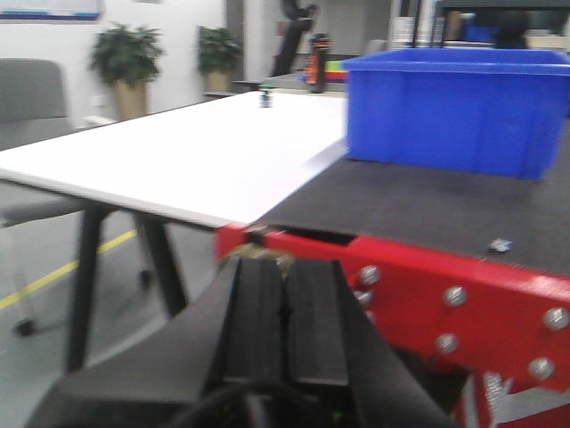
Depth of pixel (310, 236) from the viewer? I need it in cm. ~53.3 cm
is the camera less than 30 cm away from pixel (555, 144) nope
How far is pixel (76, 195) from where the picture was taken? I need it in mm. ~792 mm
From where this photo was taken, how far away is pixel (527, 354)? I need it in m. ~0.416 m
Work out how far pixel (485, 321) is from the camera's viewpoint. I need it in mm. ~428 mm
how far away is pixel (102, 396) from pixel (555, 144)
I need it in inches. ~30.7 in
